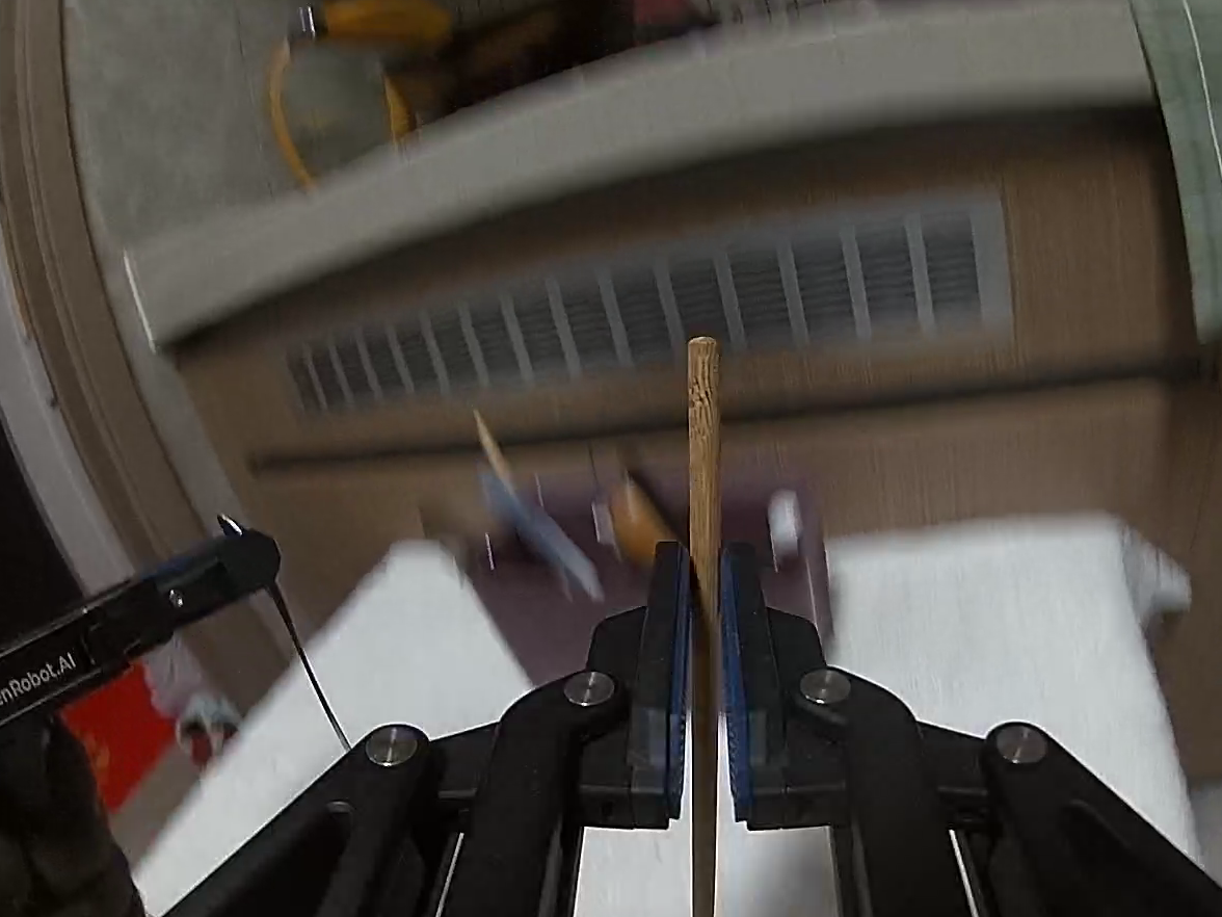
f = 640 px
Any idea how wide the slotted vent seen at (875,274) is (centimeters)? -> around 7.3 cm
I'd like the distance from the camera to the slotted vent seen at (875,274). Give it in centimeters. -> around 35.3 cm
